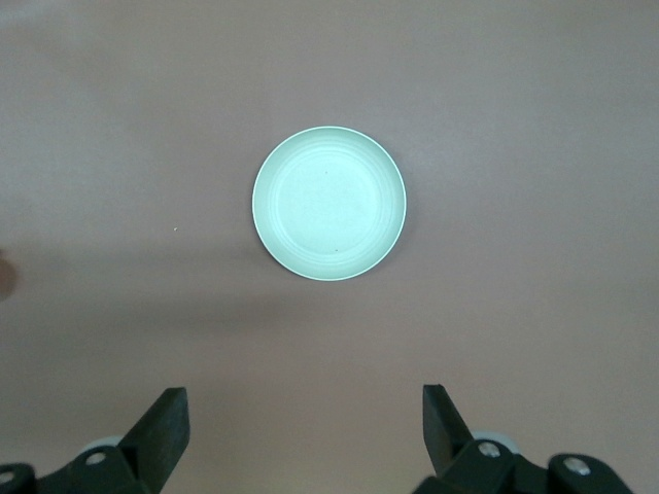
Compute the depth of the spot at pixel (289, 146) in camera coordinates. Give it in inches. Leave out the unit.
22.8
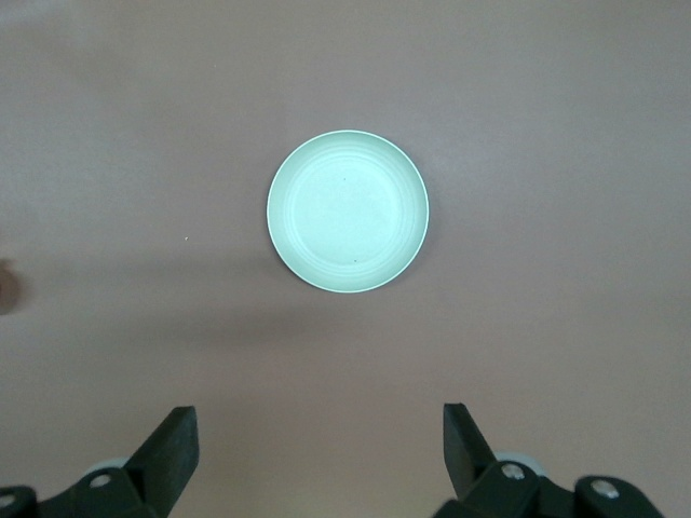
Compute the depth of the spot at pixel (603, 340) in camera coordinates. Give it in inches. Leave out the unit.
24.6
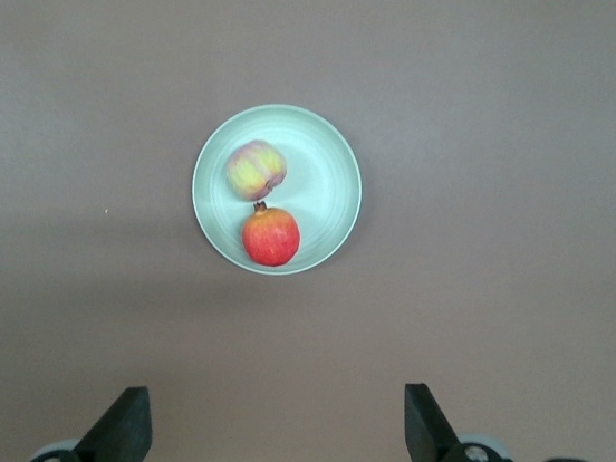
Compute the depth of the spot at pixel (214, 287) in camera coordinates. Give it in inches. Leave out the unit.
24.1
